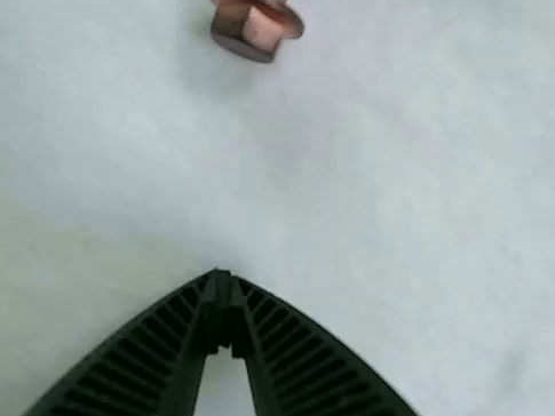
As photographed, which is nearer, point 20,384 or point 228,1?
point 228,1

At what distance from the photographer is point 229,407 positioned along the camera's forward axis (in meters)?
0.125

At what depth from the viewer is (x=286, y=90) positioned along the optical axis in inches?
4.63

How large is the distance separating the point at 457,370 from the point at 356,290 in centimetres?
3.0

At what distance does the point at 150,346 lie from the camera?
10.0 cm

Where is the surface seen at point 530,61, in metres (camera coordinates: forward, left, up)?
(0.116, -0.055, 0.032)

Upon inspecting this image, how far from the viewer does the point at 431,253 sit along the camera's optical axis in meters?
0.120

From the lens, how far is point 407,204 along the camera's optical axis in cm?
11.9

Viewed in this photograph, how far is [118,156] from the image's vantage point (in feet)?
0.393

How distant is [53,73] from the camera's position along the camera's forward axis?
118mm

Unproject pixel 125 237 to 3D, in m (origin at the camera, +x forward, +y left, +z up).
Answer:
(0.121, 0.036, -0.007)

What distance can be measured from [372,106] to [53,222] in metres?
0.079

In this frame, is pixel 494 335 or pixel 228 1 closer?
pixel 228 1

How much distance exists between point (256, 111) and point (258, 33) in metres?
0.021

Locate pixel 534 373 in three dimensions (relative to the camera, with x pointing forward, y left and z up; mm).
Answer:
(122, -60, -38)

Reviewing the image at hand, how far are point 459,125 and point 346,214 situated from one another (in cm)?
3.2

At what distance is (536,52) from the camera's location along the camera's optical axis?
0.380ft

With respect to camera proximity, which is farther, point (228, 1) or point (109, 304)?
point (109, 304)

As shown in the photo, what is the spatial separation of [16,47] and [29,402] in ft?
0.281

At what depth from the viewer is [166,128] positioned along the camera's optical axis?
118 mm

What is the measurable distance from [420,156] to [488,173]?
1.5 centimetres
